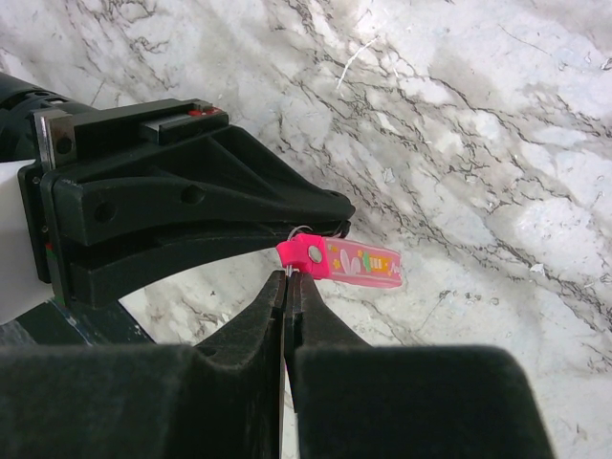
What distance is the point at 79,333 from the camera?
0.391m

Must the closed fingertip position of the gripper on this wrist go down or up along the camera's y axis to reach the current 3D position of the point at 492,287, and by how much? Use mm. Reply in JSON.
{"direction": "down", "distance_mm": 23}

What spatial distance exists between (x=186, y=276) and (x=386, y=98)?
22.6 centimetres

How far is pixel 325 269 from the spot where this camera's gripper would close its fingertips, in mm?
18

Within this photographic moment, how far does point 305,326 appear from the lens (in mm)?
89

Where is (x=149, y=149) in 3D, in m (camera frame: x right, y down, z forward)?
(-0.064, -0.033, 0.152)

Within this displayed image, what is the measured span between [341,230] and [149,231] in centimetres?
8.9

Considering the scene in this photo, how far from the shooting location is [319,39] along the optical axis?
0.261 m

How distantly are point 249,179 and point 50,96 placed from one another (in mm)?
103

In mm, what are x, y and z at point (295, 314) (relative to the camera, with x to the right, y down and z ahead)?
(-3, 21, 98)

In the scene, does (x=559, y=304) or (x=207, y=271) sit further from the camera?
(x=207, y=271)

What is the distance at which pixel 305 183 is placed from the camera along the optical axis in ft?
0.636

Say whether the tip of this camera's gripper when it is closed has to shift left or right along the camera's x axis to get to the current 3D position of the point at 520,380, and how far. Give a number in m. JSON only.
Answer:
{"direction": "right", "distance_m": 0.026}

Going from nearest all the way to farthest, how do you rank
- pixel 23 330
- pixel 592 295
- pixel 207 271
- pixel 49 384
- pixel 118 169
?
pixel 49 384 → pixel 118 169 → pixel 592 295 → pixel 207 271 → pixel 23 330

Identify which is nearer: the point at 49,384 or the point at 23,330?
the point at 49,384

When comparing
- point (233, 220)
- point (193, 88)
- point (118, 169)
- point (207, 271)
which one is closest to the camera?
point (118, 169)

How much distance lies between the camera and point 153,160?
5.89 inches

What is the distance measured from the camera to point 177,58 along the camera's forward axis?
0.292 m

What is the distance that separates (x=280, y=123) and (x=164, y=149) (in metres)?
0.142

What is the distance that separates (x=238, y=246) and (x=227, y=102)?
0.530 ft

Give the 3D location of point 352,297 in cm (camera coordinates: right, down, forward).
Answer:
(3.6, 5.4, 30.3)

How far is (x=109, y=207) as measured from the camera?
0.129m

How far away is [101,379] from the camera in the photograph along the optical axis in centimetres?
3.3

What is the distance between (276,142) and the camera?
0.944 ft

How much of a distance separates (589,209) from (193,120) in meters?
0.251

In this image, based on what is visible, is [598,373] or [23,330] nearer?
[598,373]

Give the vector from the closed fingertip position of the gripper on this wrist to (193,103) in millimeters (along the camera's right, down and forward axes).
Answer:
(-49, -81, 35)
